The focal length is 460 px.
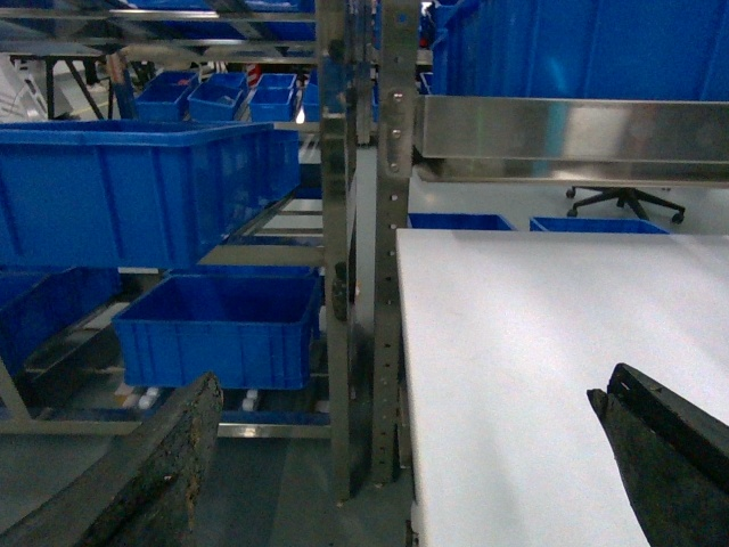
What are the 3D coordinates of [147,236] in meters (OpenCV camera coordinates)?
(-0.291, -0.061, 0.587)

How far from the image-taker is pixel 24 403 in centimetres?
94.1

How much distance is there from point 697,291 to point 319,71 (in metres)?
0.54

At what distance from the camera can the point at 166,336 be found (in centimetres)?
100.5

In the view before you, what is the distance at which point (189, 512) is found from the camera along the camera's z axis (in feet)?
0.28

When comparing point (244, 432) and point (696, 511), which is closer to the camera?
point (696, 511)

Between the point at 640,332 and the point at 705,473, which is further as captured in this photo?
the point at 640,332

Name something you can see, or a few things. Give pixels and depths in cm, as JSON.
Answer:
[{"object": "large deep blue crate", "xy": [127, 188], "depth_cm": 56.0}]

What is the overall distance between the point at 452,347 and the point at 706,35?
0.45 metres

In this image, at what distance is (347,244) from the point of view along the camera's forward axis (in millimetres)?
757

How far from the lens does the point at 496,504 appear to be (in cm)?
28.6

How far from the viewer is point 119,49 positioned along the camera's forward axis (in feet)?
3.79

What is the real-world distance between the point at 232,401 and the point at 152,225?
2.364 ft

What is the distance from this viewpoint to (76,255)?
601 mm

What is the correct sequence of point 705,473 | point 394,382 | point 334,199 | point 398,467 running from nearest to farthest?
point 705,473
point 334,199
point 394,382
point 398,467

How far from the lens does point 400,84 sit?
645mm

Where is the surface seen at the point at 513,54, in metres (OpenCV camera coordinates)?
(0.154, -0.258, 0.513)

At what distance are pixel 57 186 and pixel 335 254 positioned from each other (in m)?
0.38
